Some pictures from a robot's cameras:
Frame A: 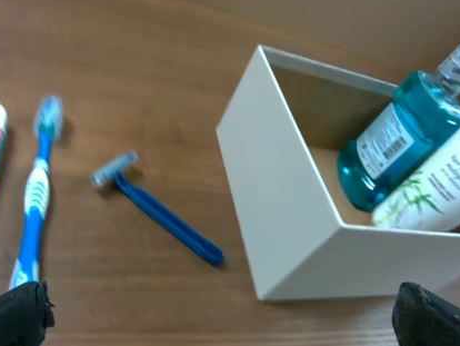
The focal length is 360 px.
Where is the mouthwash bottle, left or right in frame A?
right
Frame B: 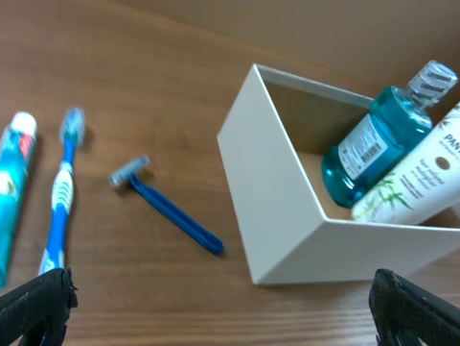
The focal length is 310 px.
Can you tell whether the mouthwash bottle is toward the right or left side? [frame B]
right
